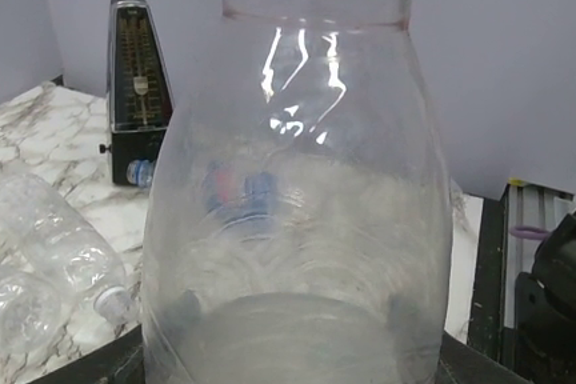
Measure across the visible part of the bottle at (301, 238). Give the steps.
Real size: about 5.3 cm
Edges: (146, 238), (451, 238)
Size in pixels = 451 - 146 = 305 px
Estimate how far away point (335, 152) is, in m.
0.075
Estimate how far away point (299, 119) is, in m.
0.074
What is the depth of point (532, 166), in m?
0.727
